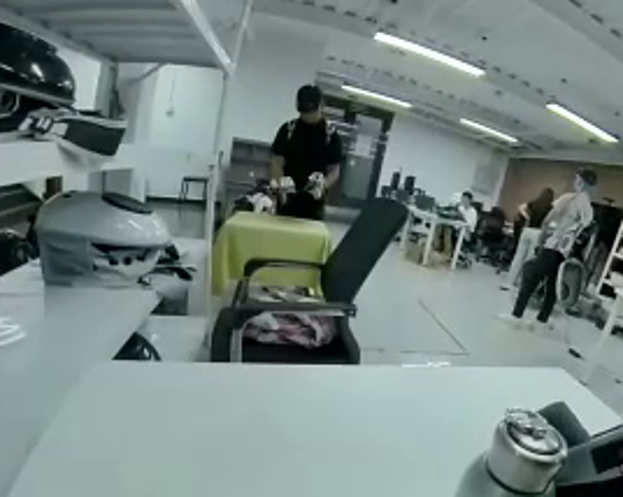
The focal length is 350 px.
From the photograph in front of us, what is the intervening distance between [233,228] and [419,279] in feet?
8.285

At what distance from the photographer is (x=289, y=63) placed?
5.345m

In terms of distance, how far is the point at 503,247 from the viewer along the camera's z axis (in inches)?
188.89

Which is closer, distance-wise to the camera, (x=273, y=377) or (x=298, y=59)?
(x=273, y=377)

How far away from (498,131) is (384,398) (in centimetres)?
575.5

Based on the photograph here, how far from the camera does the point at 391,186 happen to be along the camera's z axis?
5536 mm

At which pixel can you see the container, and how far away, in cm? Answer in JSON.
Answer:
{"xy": [514, 465], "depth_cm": 16.3}

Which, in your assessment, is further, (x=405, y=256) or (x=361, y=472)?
(x=405, y=256)

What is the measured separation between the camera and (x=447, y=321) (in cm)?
291.3

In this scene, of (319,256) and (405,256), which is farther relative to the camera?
(405,256)

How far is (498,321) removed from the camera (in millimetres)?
3037

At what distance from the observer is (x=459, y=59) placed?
342.4cm

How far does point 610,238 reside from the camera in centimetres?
378.4

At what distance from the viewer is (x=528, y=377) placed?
1.674 feet

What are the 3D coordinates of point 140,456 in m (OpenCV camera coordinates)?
(-0.181, 0.186, 0.317)

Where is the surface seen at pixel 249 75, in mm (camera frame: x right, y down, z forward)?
(-967, -2475, 5355)

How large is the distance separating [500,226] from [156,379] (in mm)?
5283

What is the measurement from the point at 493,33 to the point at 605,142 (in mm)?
2629
